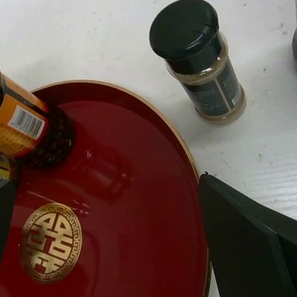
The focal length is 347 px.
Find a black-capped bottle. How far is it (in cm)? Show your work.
Position in the image: (200, 59)
Edges: (169, 71), (227, 51)
Size in pixels = √((227 − 169)² + (71 − 51)²) = 61 px
Physical size ≈ 3.7 cm
Depth = focal length × physical size ÷ size in pixels = 347 × 3.7 ÷ 61 = 21.0 cm
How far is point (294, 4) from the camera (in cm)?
28.3
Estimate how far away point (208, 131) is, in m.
0.279
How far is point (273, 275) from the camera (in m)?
0.078
